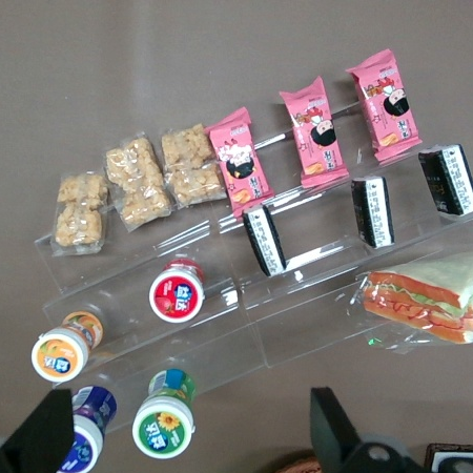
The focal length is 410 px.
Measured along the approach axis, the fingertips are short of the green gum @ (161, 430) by 19.9 cm.
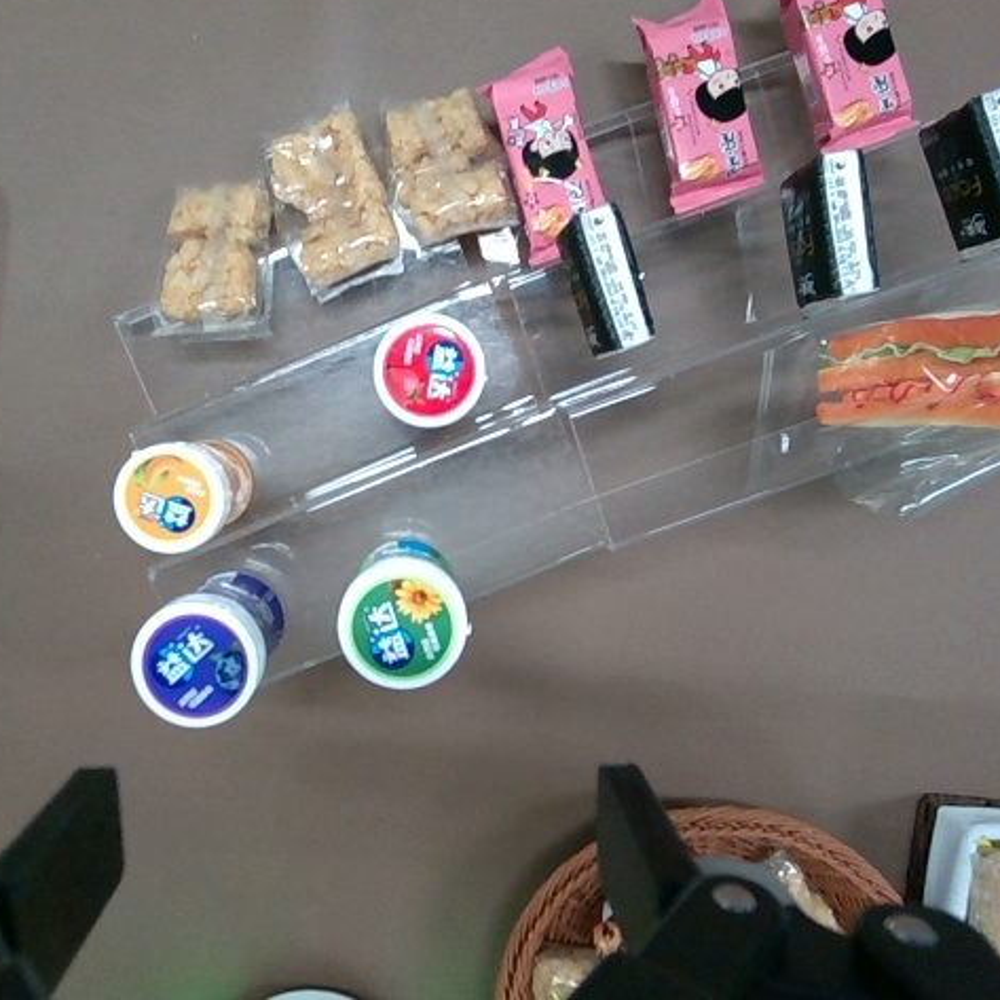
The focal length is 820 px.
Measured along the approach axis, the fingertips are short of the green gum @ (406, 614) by 18.6 cm.
